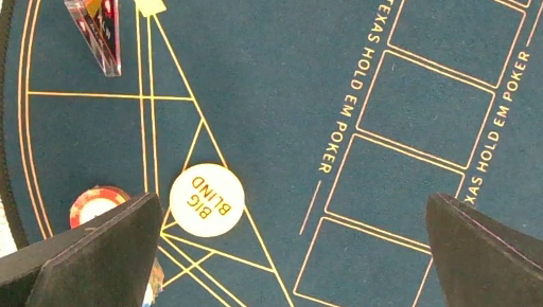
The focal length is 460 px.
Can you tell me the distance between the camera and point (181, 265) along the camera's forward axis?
32.5 cm

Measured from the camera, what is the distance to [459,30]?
0.315 m

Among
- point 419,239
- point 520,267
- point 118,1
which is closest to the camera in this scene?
point 520,267

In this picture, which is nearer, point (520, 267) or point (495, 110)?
point (520, 267)

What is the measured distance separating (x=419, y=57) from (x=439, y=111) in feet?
0.136

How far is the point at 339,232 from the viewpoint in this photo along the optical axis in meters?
0.326

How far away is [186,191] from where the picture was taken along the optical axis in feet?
1.033

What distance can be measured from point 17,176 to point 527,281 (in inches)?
12.60

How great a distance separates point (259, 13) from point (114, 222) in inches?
8.96

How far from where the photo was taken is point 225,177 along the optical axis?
1.031ft

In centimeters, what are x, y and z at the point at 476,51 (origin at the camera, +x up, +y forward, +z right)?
(7.4, 31.7, 14.8)

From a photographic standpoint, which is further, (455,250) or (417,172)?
(417,172)

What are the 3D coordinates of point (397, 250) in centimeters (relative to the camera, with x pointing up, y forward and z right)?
(-7.0, 32.8, 9.2)

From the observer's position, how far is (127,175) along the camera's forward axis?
1.044 ft

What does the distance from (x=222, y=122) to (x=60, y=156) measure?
0.110 metres

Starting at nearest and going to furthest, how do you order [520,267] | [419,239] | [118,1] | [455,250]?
[520,267] < [455,250] < [118,1] < [419,239]

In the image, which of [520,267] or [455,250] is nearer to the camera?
[520,267]

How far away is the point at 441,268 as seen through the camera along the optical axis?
0.133 m

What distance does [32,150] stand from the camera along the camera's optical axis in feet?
1.034

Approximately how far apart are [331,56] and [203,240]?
15.7 cm

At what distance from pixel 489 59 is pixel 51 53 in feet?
0.996

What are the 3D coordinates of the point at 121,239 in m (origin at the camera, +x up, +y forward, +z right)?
(-0.022, 0.119, -0.038)

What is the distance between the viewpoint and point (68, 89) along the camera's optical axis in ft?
1.024
